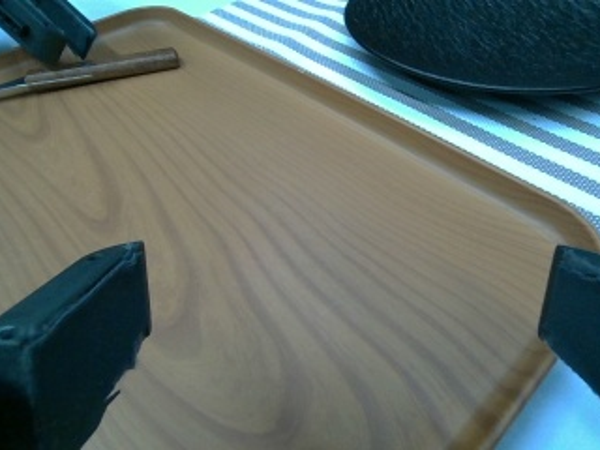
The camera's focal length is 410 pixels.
(1) Does the camera see the fork near (47, 79) at a greater distance than the spot at pixel (122, 141)? (Y/N)
Solution: Y
(2) Camera-to-plate near (514, 36) range? [cm] No need to be exact.
Solution: ~28 cm
(3) At what distance from the camera does the spot at pixel (437, 126) appear? [cm] No need to be exact.
Solution: ~23 cm
(4) What's the camera's distance to the spot at pixel (207, 90)? [cm] No need to be exact.
Solution: ~26 cm
(5) Which is closest to the camera between the spot at pixel (158, 90) and the spot at pixel (314, 188)?
Solution: The spot at pixel (314, 188)
(6) How far away from the viewer does the spot at pixel (297, 137) sit? [cm] No need to be exact.
Solution: ~22 cm
(7) Find the real distance, not the image one, between the plate near (514, 36) and the fork near (47, 79). [cm] No need to be exact.
Solution: ~32 cm
